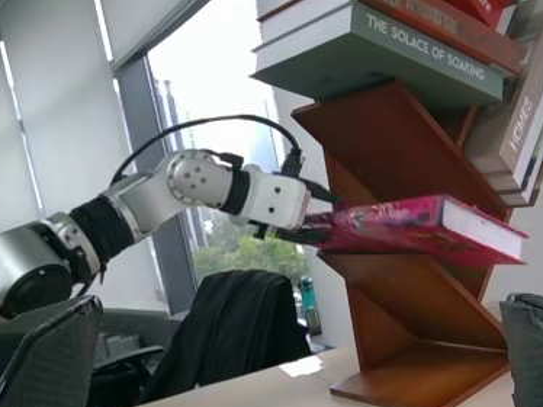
Prompt: Estimate depth: the spot at x=508, y=70. Roughly is fine.
Response: 23 inches

Prompt: The spot at x=444, y=236 and the spot at x=542, y=298: distance? Roughly is fine.
Response: 17 inches

Prompt: Tell me the distance between the spot at x=399, y=218 and the spot at x=166, y=192. Roughly is fine.
Response: 9 inches

Prompt: the depth at the spot at x=399, y=218? Roughly is fine.
Response: 21 inches

Prompt: how far is the spot at x=508, y=70 from the spot at x=455, y=58 in real life
Roughly is fine.
Response: 3 inches

Prompt: Quick one: the spot at x=542, y=298 or the spot at x=166, y=192, which is farther out from the camera?
Response: The spot at x=166, y=192

